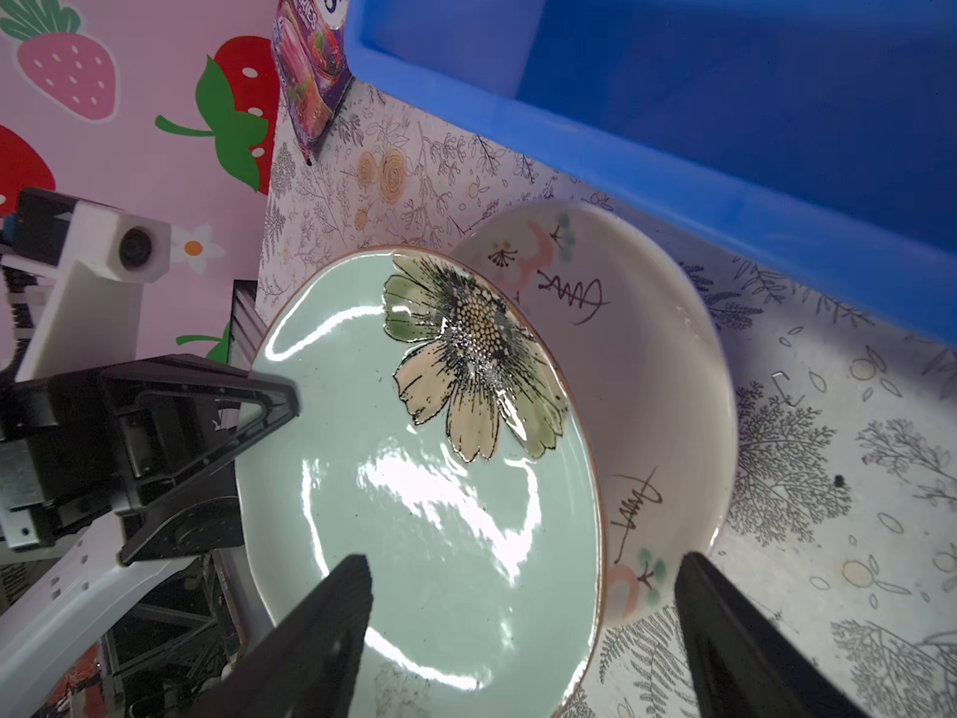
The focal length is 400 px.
Along the gripper's pointing direction, the blue plastic bin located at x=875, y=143 lies ahead of the fingertips by 9.0 cm.
Measured from the camera, the pale floral plate located at x=429, y=467 is 18.2 cm away.
Centering the tool tip on the blue plastic bin calls for a sideways translation of 12.2 cm right.
In the wrist camera image, pointing straight at the blue plastic bin requires the gripper to move up.
In the left-right direction, the pale floral plate located at x=429, y=467 is displaced from the claw by 4.1 cm left.
